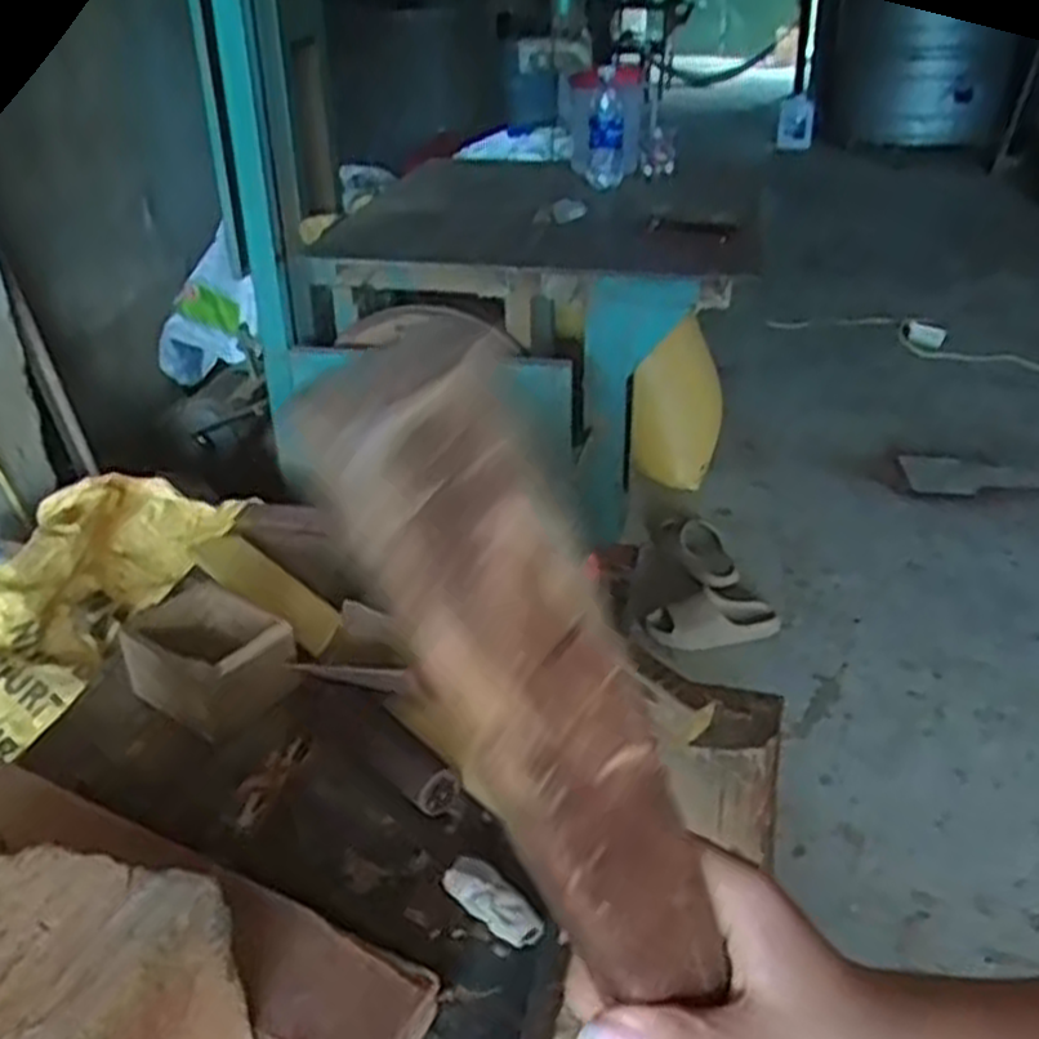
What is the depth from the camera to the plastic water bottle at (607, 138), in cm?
176.6
